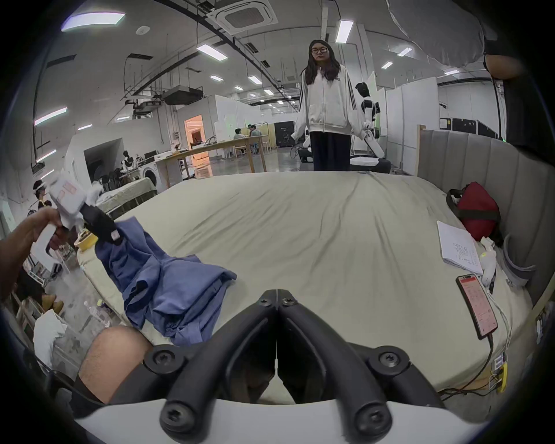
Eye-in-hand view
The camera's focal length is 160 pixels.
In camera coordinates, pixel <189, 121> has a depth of 603.6 cm.
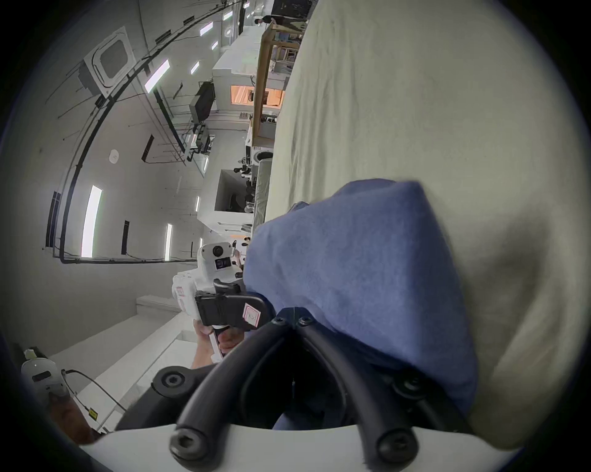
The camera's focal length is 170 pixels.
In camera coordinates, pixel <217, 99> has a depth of 548.8 cm.
